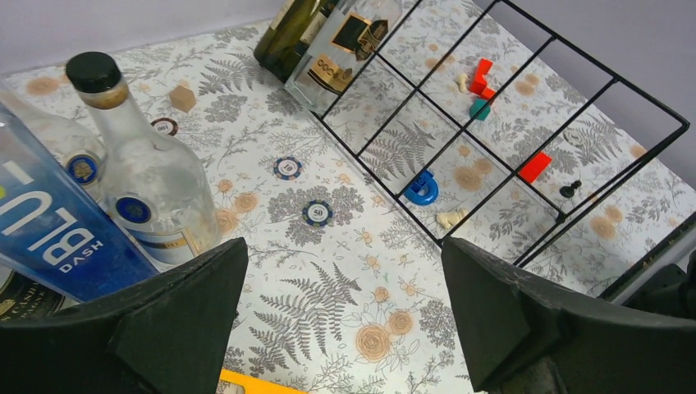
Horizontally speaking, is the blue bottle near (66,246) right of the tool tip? no
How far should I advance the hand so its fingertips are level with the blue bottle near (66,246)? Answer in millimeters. 47
